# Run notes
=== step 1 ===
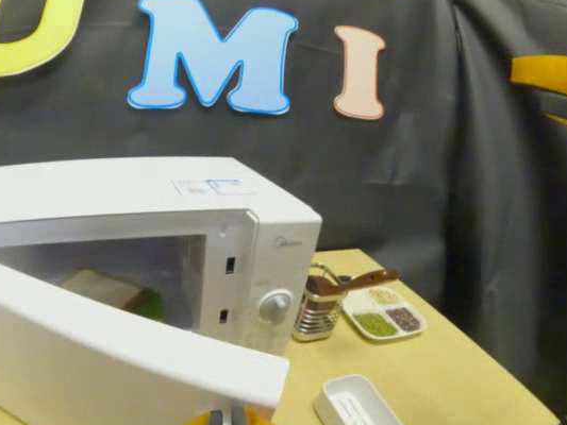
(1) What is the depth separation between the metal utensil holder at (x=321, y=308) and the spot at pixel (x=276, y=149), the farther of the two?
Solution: Around 10.6 in, I think.
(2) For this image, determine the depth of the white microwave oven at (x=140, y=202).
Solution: Somewhere near 12.8 in.
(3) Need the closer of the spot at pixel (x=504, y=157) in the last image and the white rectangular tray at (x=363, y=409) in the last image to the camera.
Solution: The white rectangular tray at (x=363, y=409) in the last image sits closer.
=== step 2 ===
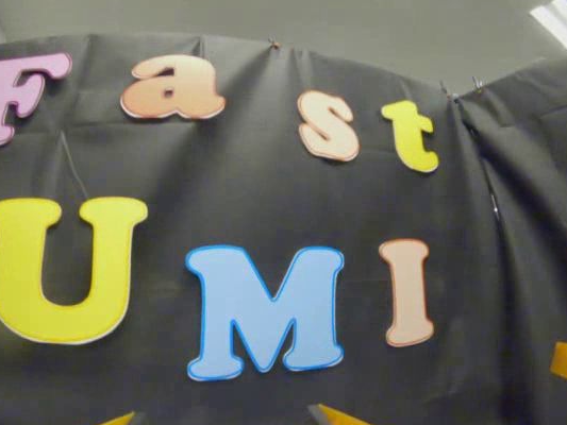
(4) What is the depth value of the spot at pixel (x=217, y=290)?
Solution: It's about 25.8 in away.
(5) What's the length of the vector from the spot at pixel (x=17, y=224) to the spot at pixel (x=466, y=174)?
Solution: 52.7 in or so.
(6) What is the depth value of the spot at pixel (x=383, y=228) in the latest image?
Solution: About 34.9 in.
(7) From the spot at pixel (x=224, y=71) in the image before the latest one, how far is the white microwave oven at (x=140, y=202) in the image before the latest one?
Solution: My estimate is 18.9 in.
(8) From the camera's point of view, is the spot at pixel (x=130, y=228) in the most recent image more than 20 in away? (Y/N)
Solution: Y
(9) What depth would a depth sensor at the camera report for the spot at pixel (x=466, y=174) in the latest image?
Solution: About 43.4 in from the camera.
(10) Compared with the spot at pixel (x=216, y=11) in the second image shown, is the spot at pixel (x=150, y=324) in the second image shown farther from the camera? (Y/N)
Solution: N
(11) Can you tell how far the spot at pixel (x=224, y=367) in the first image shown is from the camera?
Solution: 5.3 in, roughly.
